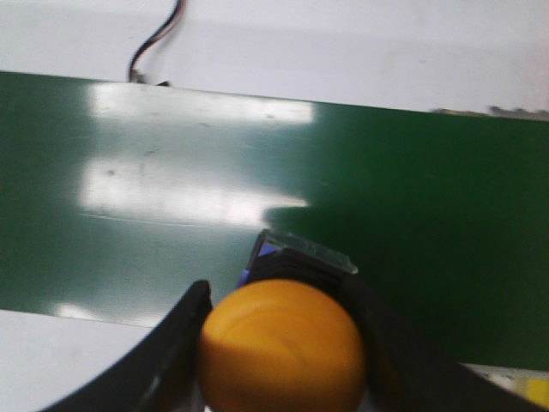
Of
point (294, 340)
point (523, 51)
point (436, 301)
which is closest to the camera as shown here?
point (294, 340)

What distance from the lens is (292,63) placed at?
33.0 centimetres

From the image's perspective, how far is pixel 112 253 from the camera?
261 millimetres

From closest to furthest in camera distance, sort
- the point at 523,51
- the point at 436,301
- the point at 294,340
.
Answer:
1. the point at 294,340
2. the point at 436,301
3. the point at 523,51

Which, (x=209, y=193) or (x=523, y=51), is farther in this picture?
(x=523, y=51)

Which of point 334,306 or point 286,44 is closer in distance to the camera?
point 334,306

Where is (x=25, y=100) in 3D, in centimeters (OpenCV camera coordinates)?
(-15.4, -5.9, 26.6)

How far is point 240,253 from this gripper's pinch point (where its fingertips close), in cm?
14.3

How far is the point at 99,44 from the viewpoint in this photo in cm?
33.7

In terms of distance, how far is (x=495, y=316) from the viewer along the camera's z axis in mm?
248

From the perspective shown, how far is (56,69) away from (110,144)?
0.404 feet

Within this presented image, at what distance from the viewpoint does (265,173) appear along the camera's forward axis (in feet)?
0.847

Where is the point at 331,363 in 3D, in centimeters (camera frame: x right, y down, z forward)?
(1.2, 3.3, 8.3)

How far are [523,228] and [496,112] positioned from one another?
0.232 feet

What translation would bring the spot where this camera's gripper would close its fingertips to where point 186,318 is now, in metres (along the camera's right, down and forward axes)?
(-0.021, -0.006, -0.026)

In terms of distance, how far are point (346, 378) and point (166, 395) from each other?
0.035m

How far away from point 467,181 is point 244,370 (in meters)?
0.213

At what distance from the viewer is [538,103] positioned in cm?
31.9

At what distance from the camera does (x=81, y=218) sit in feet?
0.861

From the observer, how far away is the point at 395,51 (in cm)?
32.6

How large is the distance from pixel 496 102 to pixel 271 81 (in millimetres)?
170

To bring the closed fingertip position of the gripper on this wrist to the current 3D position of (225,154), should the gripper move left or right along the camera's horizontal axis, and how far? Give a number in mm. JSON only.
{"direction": "left", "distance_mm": 32}

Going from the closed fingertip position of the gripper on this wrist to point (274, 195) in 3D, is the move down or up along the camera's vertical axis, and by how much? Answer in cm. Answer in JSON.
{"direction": "up", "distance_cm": 3.2}

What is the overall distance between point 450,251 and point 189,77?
227 millimetres

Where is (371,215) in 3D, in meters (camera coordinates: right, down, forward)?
(0.059, 0.011, 0.254)

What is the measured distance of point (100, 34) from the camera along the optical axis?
13.26 inches

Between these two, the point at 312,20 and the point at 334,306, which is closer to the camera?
the point at 334,306
